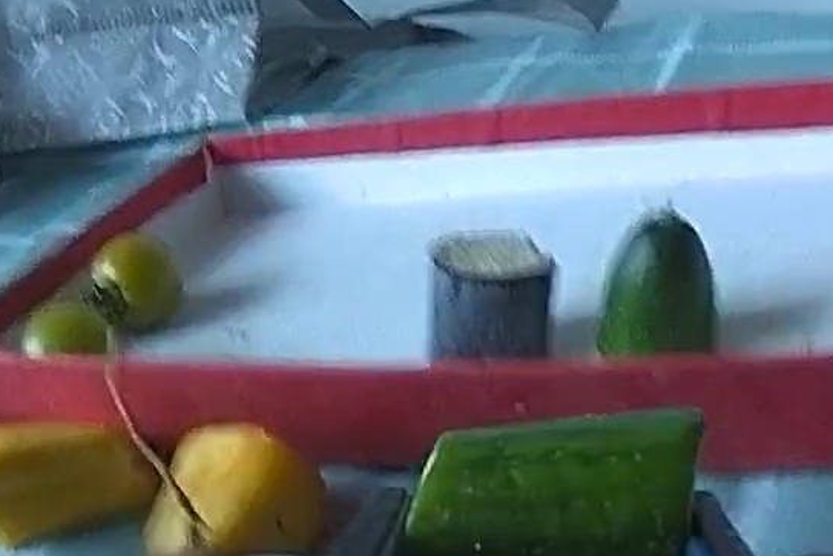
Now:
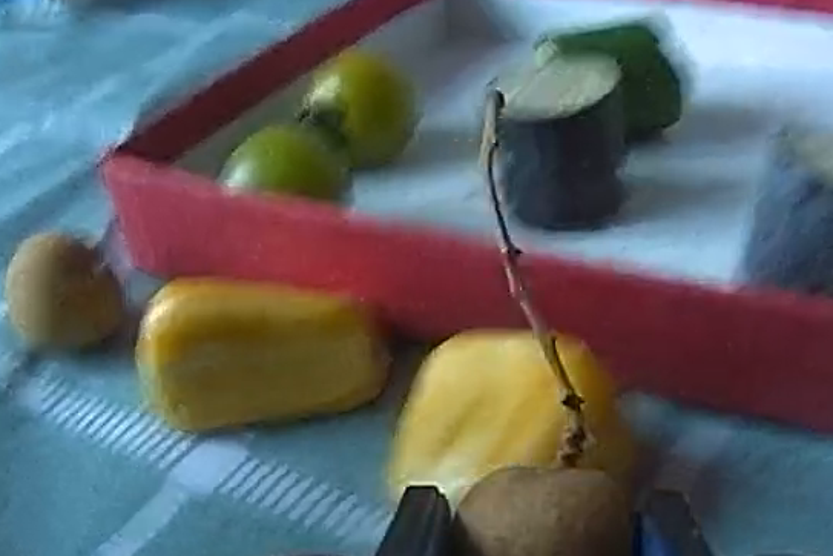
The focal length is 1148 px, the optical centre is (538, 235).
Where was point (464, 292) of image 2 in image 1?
[209, 408]
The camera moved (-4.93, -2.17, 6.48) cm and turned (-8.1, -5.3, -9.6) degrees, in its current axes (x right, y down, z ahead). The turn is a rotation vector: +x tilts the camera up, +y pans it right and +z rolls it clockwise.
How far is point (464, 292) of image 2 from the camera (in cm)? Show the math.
Same point in image 1: (209, 408)
Lens distortion: too large to triangulate
Estimated depth ~ 23.5 cm
